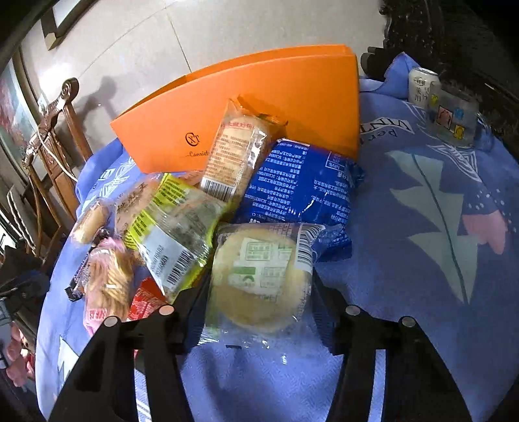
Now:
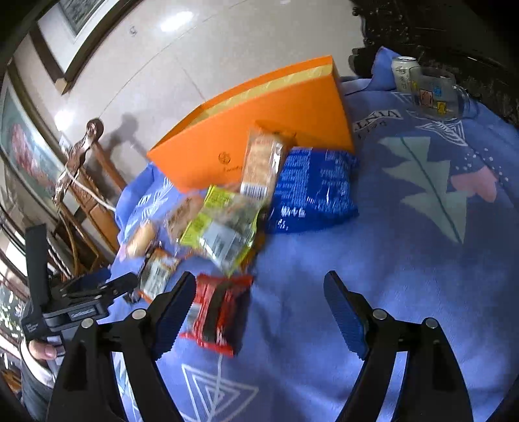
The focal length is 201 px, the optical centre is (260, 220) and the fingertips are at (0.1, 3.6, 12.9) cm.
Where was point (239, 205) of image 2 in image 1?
[193, 207]
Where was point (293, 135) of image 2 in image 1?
[283, 123]
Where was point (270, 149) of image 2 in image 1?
[250, 137]
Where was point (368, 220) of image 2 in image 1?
[366, 259]
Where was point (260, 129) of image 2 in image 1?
[240, 109]
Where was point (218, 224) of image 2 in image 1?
[162, 230]
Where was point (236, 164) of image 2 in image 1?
[205, 149]
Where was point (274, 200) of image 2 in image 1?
[243, 206]
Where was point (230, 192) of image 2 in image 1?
[186, 186]
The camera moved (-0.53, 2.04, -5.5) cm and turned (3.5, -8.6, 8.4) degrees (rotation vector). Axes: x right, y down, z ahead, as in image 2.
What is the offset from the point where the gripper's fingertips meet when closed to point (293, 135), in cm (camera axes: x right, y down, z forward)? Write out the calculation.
Same point in image 1: (283, 123)
Lens distortion: small
With the camera's turn undone = (283, 123) rotated by (-3.5, 8.6, -8.4) degrees = (299, 131)
Parallax in x = 299 - 293 = 6 px, too small to triangulate
Depth by eye: about 21.2 cm
Right of the camera: about 3.7 cm
Down from the camera: about -9.8 cm
From the fingertips = (right, down, depth) - fingertips = (3.7, -9.8, 21.2) - (0.1, 3.6, 12.9) = (3.6, -13.4, 8.3) cm
Between the fingers? no
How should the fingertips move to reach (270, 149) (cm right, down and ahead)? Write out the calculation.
Same point in image 1: (250, 137)
Lens distortion: small
With the camera's turn undone = (250, 137) rotated by (-3.5, 8.6, -8.4) degrees = (269, 151)
Parallax in y = 151 - 149 = 2 px, too small to triangulate
Depth by eye: about 20.1 cm
Right of the camera: about 1.1 cm
Down from the camera: about -7.5 cm
From the fingertips = (right, down, depth) - fingertips = (1.1, -7.5, 20.1) - (0.1, 3.6, 12.9) = (1.0, -11.1, 7.2) cm
Between the fingers? no
